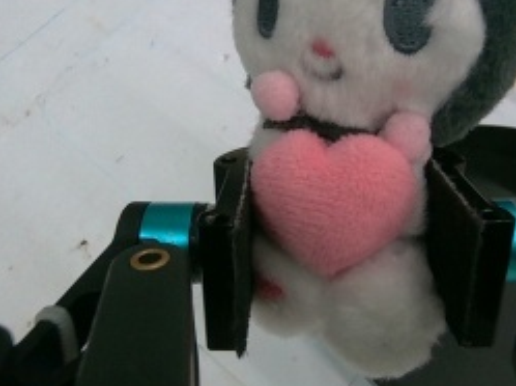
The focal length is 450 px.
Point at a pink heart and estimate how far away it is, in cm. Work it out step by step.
Pixel: (332, 202)
Endpoints: (289, 130), (378, 250)
Apparent size = sqrt((378 - 289)**2 + (250 - 130)**2) = 149 px
Actual size ~ 2.8 cm
Depth = focal length * actual size / apparent size = 450 * 2.8 / 149 = 8.5 cm
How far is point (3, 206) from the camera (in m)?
0.281
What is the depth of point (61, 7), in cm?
36.0
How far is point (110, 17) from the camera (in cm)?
34.9
